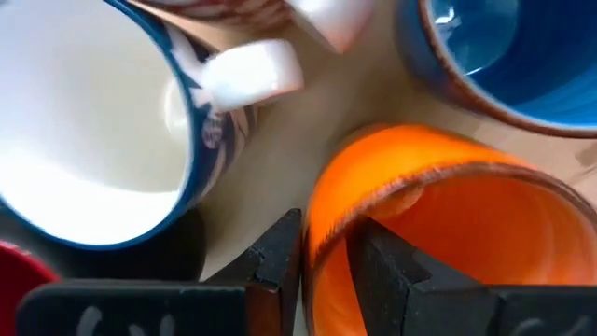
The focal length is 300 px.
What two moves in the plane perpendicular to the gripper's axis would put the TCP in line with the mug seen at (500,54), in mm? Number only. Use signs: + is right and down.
[97, -59]

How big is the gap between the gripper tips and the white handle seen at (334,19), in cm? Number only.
6.7

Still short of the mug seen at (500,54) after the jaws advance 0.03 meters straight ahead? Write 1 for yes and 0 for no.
1

